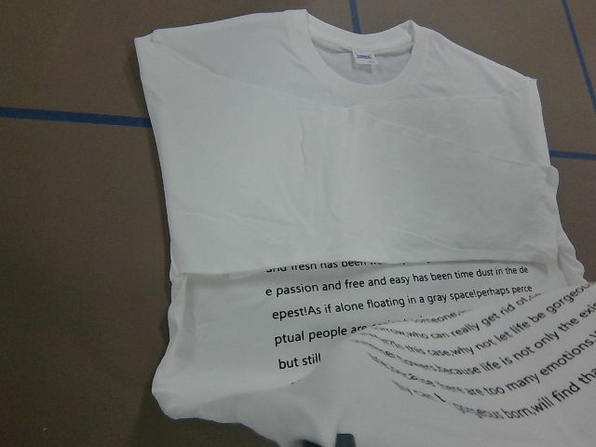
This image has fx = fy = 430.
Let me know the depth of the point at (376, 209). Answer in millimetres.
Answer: 476
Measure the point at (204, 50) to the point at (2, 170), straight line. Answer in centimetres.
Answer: 22.8
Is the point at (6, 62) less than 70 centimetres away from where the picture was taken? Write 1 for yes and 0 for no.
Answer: 1
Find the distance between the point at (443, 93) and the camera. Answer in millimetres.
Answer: 560
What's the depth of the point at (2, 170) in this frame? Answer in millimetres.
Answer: 370
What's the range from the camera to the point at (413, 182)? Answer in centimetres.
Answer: 50.3
